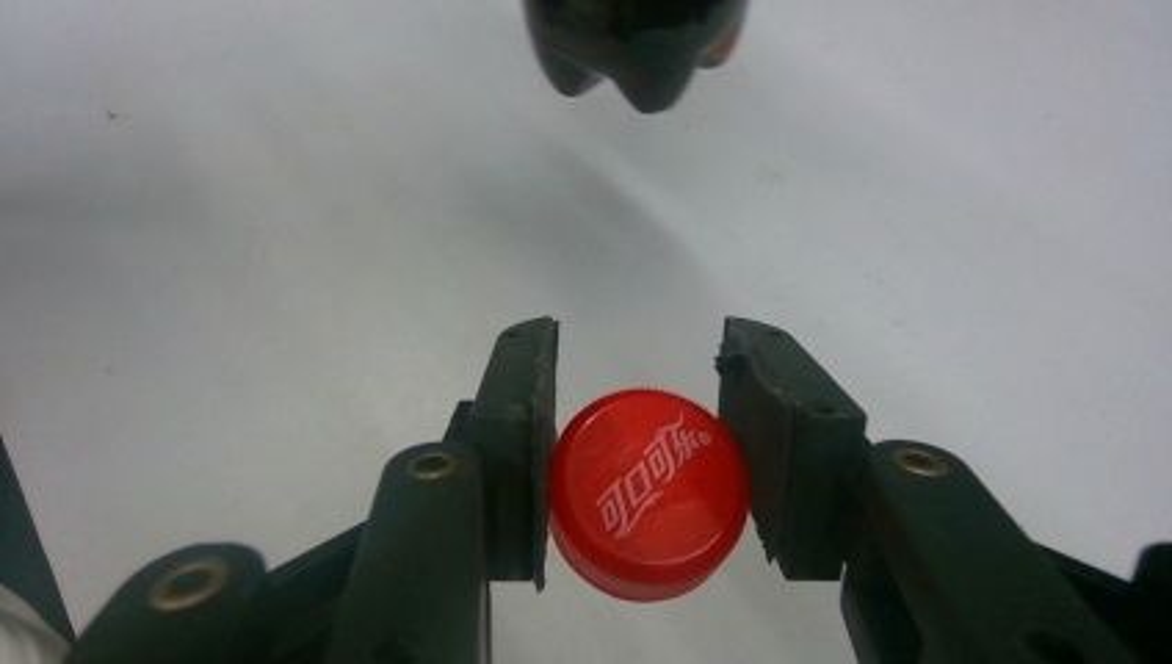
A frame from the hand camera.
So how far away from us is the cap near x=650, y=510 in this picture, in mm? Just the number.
76

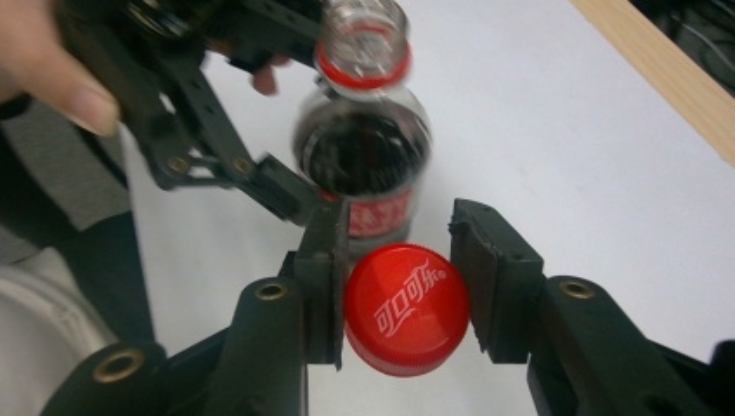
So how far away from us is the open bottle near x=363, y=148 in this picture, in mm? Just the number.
145

